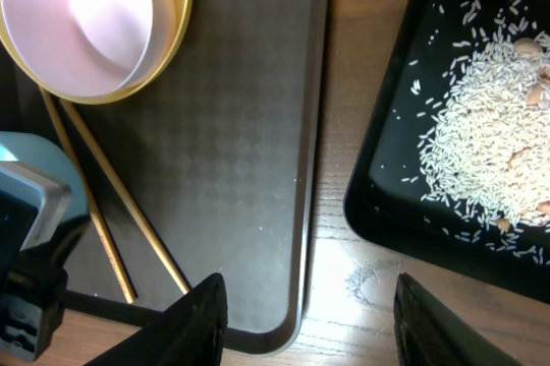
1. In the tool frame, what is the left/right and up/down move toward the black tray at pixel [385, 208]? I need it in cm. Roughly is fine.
6 right, 5 down
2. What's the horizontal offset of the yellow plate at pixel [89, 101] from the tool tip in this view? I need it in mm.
161 left
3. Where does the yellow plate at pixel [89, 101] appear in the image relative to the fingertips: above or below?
above
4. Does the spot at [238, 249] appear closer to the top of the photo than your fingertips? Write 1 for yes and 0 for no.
1
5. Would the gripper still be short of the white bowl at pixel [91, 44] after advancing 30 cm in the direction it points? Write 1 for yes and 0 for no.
0
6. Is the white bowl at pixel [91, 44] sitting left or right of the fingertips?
left
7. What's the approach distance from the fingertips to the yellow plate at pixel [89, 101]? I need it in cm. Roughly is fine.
17
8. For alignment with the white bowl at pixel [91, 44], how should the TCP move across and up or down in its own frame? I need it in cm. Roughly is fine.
18 left, 6 up
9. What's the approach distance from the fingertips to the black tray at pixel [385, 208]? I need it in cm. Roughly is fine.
15
